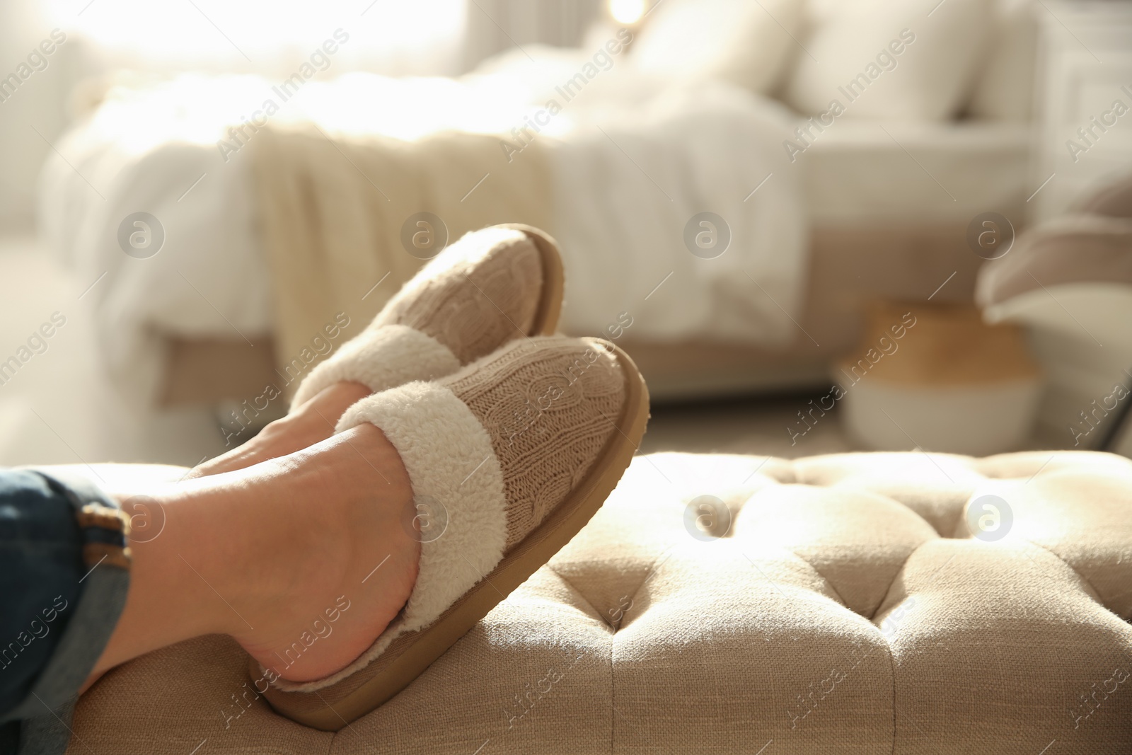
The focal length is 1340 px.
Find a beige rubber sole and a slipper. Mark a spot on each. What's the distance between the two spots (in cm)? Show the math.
Beige rubber sole: pixel (482, 594), depth ≈ 69.4 cm
Slipper: pixel (484, 498), depth ≈ 69.6 cm
Offset across the image ≈ 4.9 cm
Depth offset = 69.6 - 69.4 = 0.2 cm
Total distance = √(offset across the image² + depth offset²) = √(4.9² + 0.2²) = 4.9 cm
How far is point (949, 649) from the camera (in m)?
0.687
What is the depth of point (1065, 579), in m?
0.741
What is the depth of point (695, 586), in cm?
73.1
